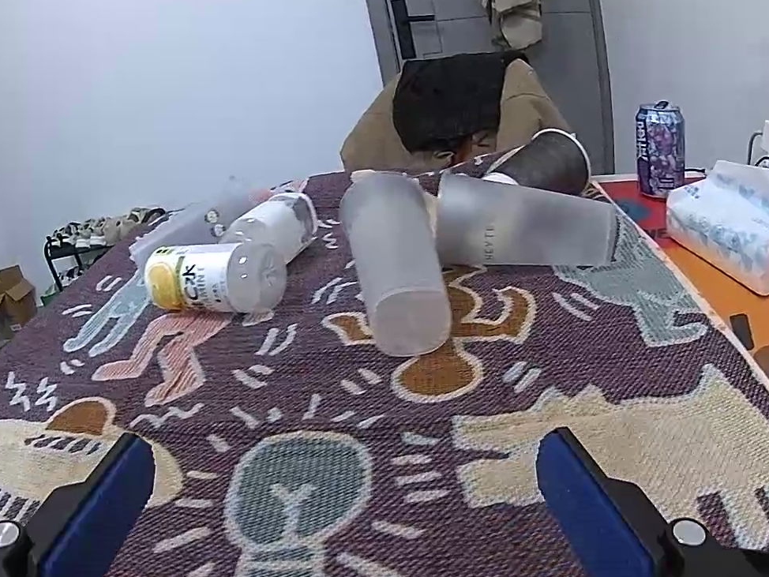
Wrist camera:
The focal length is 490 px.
**Question:** Bucketing x into two bins where bin 0 is the left half, which does the tissue pack at 736,221 fall in, column 1 or column 0?
**Answer:** column 1

**Question:** If the image were displayed upside down on a monitor, which of the tissue pack at 736,221 or the purple can at 661,129 would a viewer see further up the screen?
**Answer:** the tissue pack

**Question:** For someone standing behind the camera and facing the same way, is the longer frosted cup at 384,211 to their right or left of the tissue pack at 736,221?
**Answer:** left

**Question:** If the picture were mirrored vertically, on which side of the longer frosted cup at 384,211 would the purple can at 661,129 show up, left or right?
**Answer:** right

